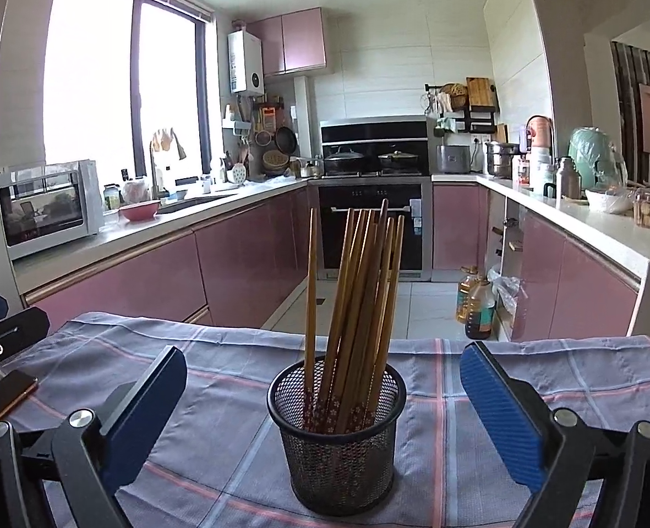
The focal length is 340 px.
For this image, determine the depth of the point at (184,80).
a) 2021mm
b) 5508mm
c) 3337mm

a)

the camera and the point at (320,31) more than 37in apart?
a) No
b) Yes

b)

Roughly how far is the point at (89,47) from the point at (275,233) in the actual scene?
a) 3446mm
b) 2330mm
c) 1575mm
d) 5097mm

c)

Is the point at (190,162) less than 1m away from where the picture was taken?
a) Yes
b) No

b)

